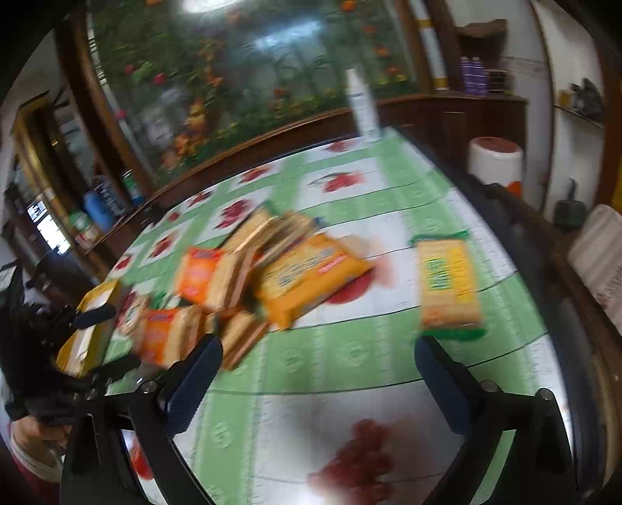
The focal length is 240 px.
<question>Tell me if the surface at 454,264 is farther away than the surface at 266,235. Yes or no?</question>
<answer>no</answer>
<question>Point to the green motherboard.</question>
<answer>I don't see any green motherboard in this image.</answer>
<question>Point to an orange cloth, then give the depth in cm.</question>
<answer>The camera can't see the orange cloth from here.</answer>
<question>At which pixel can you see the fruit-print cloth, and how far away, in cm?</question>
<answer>350,361, 16.1 centimeters</answer>
